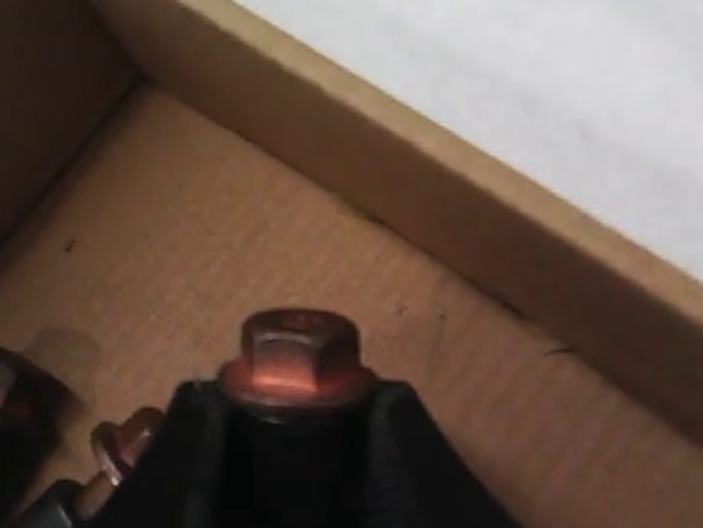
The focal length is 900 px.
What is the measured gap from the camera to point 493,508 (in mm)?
94

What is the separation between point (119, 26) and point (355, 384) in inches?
3.40

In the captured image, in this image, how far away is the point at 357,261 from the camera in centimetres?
16.4

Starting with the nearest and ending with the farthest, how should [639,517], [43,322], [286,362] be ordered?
[286,362], [639,517], [43,322]

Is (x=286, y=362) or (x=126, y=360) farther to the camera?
(x=126, y=360)

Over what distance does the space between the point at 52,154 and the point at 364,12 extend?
69mm

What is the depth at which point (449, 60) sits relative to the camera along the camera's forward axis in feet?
0.58

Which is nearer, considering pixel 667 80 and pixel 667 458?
pixel 667 458

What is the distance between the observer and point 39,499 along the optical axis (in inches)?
5.86

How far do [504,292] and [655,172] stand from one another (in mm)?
41

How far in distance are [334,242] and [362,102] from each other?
0.05m

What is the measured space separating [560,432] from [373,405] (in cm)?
5.2

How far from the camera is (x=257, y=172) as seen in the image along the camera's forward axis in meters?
0.17

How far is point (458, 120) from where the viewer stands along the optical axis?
17.5 cm

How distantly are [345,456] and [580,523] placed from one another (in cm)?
5.7

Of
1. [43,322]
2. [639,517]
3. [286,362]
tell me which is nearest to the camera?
[286,362]

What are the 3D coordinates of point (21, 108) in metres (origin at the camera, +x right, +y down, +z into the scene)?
(-0.058, -0.027, 0.154)

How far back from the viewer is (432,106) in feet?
0.58

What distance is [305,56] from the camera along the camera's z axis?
12.5cm

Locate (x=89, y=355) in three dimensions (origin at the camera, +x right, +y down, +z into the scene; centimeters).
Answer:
(-4.8, 1.7, 16.5)

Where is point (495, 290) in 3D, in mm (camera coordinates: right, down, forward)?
(24, 4, 151)

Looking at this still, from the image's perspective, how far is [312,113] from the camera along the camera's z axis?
0.13m

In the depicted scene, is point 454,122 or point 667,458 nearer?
point 667,458
